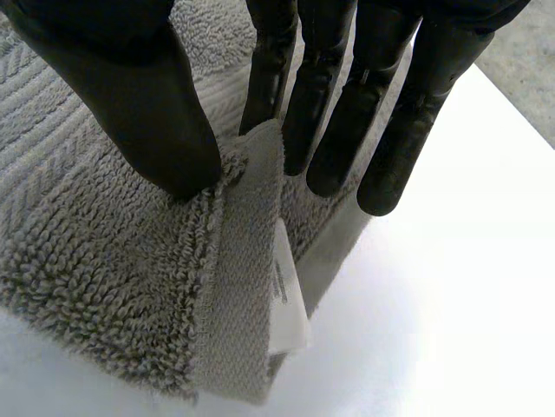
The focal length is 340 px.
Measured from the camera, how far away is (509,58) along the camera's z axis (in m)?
0.45

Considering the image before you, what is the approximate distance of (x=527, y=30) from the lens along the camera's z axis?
431 millimetres

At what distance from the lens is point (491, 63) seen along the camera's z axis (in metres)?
0.47

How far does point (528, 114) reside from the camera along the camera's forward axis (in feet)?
1.48

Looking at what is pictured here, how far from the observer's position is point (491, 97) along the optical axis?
0.42 m

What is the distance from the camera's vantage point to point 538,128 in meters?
0.45

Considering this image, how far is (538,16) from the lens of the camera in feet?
1.38
